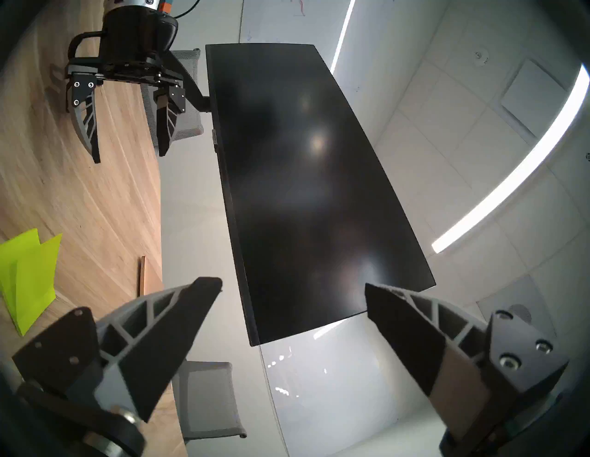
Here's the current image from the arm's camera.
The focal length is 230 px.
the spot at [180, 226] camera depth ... 2.74 meters
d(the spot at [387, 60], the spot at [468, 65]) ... 0.73 meters
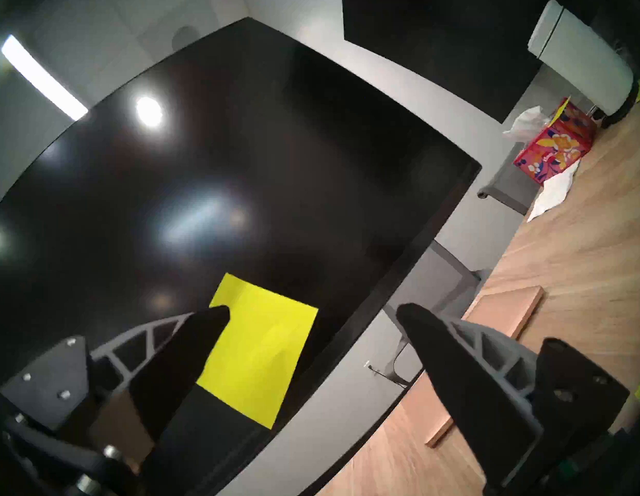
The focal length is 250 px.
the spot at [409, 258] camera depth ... 0.20 meters
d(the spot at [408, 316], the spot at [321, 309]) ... 0.09 meters
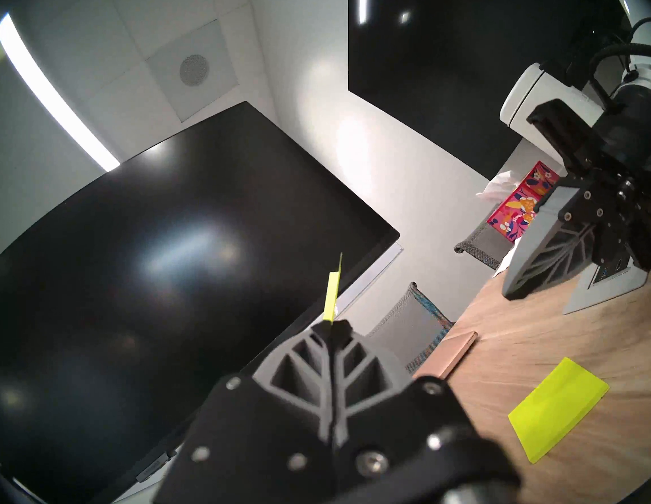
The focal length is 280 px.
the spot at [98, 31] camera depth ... 1.18 meters
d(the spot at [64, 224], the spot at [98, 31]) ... 1.78 meters
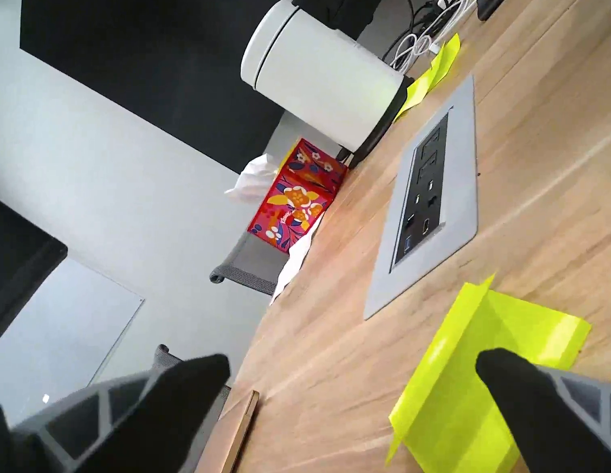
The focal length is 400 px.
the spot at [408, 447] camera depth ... 0.15 meters
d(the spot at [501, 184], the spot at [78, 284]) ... 2.60 meters
